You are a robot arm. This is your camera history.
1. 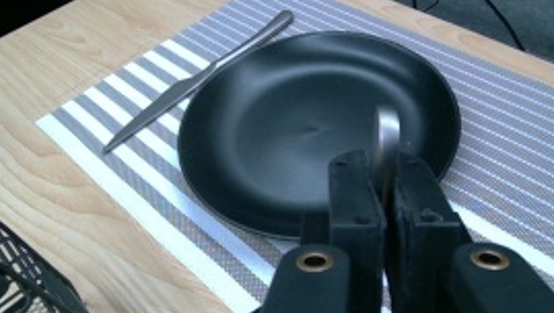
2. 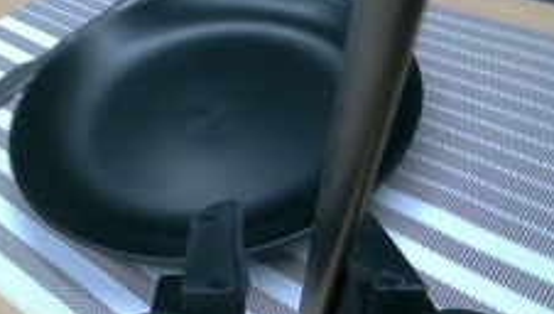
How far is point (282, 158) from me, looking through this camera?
26.6cm
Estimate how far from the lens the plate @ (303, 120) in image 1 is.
36.2cm
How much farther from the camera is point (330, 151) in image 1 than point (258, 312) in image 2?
12.0cm
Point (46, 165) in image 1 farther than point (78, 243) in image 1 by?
5.6cm
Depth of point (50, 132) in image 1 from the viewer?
41.7cm
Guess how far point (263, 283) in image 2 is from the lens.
22.8cm
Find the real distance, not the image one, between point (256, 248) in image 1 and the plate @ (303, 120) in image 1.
11.2cm
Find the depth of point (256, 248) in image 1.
30.7cm
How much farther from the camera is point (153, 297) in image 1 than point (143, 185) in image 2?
3.9cm
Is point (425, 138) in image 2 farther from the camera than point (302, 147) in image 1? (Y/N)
N
